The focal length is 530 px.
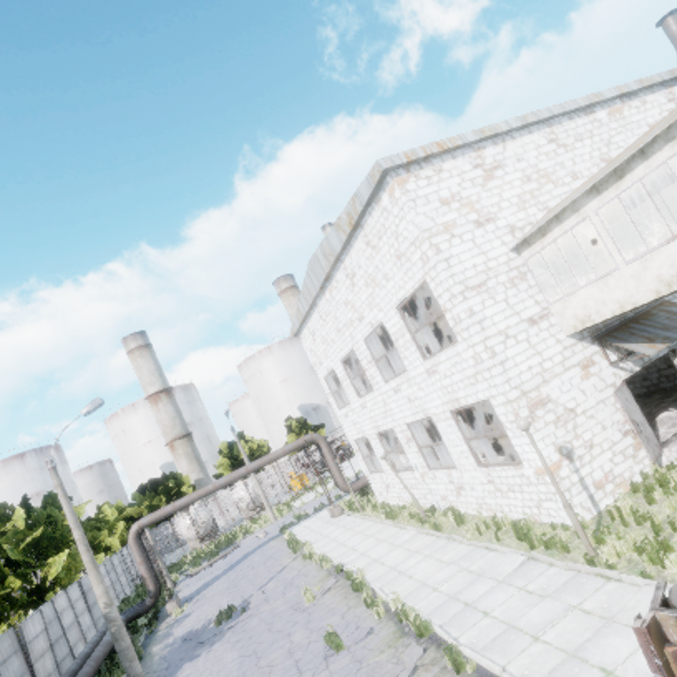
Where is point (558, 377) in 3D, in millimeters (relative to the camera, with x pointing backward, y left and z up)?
(-14610, -6283, -1091)

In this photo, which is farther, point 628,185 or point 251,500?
point 251,500

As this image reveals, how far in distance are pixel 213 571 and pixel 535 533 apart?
28769 millimetres

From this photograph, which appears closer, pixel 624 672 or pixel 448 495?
pixel 624 672

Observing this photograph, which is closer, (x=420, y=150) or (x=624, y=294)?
(x=624, y=294)

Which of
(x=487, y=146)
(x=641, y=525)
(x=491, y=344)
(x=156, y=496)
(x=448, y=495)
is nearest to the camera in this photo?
(x=641, y=525)

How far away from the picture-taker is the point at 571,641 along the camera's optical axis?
9311 mm

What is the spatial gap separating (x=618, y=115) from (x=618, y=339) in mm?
8700

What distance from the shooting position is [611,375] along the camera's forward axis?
15005mm

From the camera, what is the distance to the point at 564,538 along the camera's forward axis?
13.3 meters

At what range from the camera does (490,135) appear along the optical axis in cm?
1589

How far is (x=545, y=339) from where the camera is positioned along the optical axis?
14.8m

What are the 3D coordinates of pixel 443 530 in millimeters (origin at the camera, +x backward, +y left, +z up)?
(-19308, -3924, -6943)

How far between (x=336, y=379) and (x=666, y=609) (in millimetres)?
28311

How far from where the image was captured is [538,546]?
1361cm

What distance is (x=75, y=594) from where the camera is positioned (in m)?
34.4

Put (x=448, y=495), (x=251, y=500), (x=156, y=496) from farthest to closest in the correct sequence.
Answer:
(x=156, y=496) > (x=251, y=500) > (x=448, y=495)

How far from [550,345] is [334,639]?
9.81 meters

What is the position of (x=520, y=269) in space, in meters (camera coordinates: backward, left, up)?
(-15.24, -5.43, 2.05)

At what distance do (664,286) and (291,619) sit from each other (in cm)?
1584

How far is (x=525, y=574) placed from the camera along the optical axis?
12695 millimetres

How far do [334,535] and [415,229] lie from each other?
19385 mm

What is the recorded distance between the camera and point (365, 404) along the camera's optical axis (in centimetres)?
2593
